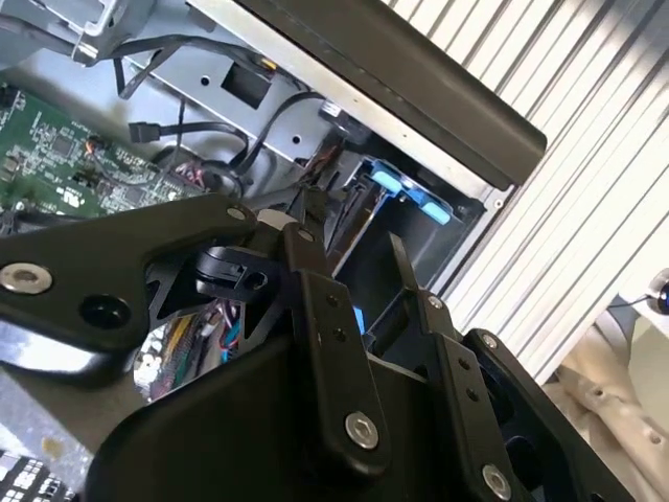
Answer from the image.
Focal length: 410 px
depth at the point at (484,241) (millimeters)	409
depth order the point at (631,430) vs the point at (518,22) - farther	point at (631,430)
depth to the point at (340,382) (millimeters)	71
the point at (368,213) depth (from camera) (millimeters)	220
